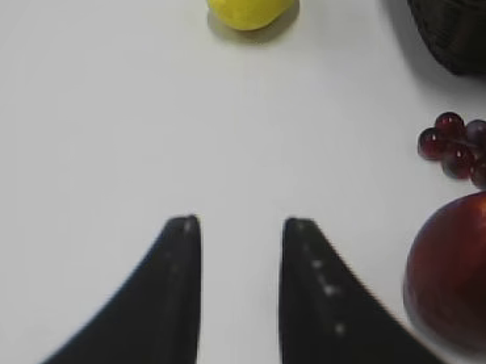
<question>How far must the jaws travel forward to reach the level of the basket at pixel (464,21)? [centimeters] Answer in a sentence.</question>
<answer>Only counting the approach direction, the basket at pixel (464,21) is forward of the fingertip plane by 27.1 centimeters.</answer>
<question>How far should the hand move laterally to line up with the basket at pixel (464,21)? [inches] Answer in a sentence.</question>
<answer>To be in line with the basket at pixel (464,21), the fingertips should slide 5.3 inches right.</answer>
